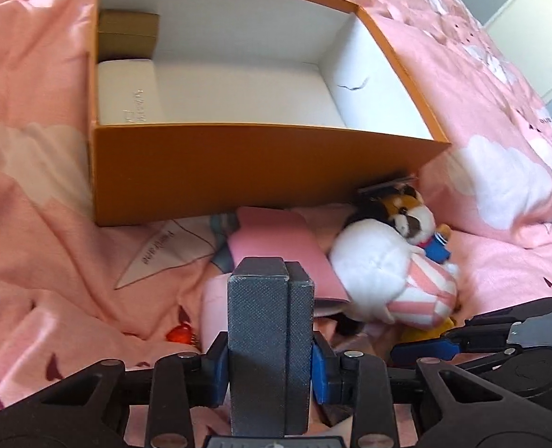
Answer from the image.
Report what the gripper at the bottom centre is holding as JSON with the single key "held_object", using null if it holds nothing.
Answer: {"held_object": null}
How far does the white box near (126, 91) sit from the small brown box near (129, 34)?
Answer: 57 millimeters
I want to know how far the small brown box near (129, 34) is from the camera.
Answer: 269 millimeters
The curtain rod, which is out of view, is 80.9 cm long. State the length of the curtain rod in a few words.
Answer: 80.9 cm
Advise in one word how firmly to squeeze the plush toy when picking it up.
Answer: Gently
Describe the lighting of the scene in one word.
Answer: Bright
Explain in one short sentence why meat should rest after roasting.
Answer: Resting helps the meat keep its juices when it is cut.
